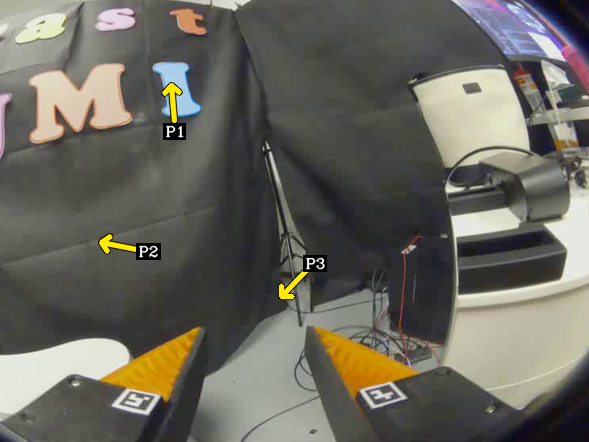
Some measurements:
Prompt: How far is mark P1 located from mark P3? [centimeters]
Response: 108.4

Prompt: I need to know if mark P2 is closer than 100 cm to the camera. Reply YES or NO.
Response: YES

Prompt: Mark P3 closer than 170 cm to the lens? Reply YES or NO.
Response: YES

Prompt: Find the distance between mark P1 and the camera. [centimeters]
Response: 76.4

